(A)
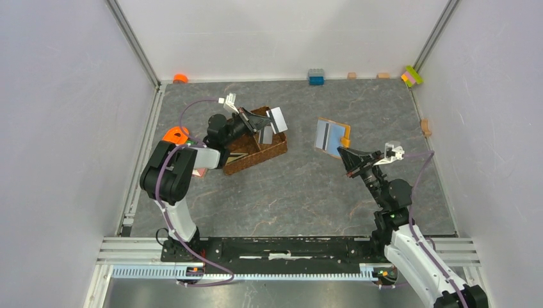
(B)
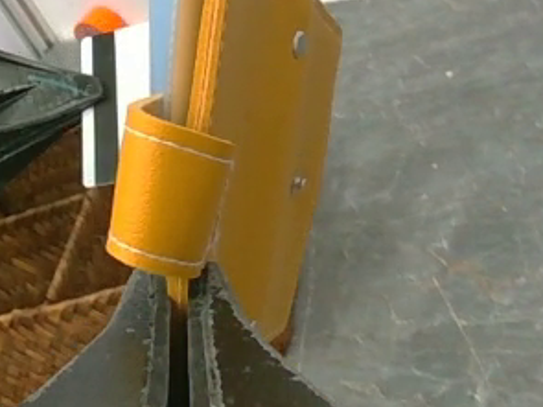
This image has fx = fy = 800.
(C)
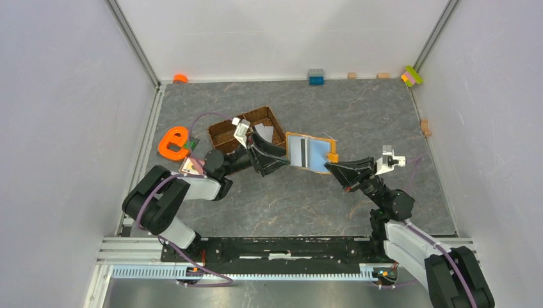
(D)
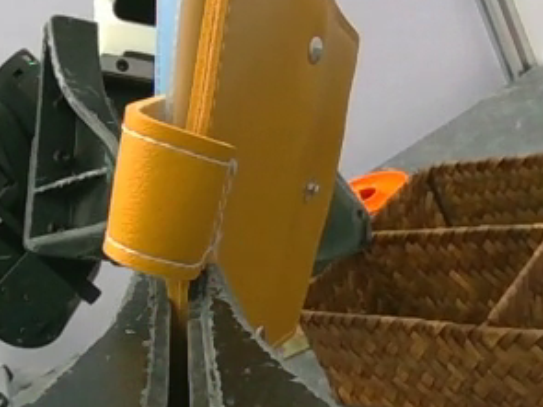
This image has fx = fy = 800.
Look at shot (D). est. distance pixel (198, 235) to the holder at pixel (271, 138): 3 centimetres
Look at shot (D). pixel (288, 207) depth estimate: 16 centimetres
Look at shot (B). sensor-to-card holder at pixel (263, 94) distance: 14 centimetres
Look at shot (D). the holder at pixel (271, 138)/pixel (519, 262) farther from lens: Pixel (519, 262)
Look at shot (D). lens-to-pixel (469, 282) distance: 54 centimetres
